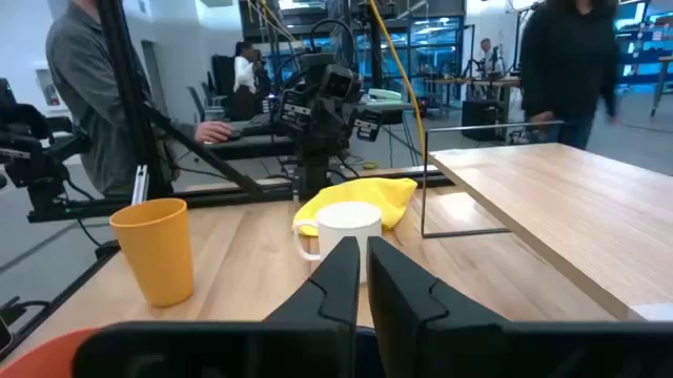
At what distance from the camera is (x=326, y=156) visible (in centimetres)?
70.2

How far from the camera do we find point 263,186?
79.5 centimetres

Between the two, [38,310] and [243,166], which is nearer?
[38,310]

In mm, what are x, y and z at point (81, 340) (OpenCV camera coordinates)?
(-183, 109, 245)

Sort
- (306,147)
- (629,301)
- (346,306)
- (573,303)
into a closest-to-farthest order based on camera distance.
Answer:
(346,306)
(629,301)
(573,303)
(306,147)

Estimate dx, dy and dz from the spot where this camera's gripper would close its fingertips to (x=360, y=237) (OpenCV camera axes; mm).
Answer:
(24, 38, 306)

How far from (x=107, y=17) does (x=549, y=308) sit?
855 mm

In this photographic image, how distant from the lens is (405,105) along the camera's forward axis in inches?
43.89

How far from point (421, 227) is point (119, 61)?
25.81 inches

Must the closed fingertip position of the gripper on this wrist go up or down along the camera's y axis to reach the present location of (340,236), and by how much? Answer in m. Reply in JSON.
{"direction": "down", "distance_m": 0.037}

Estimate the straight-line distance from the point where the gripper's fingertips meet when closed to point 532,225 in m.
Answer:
0.212

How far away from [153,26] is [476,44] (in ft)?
14.844

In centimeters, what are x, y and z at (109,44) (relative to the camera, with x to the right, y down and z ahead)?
(-42.7, -28.3, 64.7)

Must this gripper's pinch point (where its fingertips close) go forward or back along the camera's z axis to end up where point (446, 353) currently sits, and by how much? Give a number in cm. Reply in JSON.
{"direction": "back", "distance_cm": 5.6}

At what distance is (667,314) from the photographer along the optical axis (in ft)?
0.545

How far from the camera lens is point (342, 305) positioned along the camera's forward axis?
6.3 cm

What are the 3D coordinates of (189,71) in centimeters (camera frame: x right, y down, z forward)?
(-207.9, -175.2, 494.5)

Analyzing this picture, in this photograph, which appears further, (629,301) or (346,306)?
(629,301)

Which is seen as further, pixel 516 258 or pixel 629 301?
pixel 516 258

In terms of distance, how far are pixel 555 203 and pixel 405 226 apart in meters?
0.320

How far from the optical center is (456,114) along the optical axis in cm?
440.0

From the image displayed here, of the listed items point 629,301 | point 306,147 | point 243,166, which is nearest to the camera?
point 629,301

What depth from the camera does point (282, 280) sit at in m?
0.471

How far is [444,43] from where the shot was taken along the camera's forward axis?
15.150 feet

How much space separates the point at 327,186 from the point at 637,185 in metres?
0.529

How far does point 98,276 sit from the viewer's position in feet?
1.682

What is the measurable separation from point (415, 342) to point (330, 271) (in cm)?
2.4
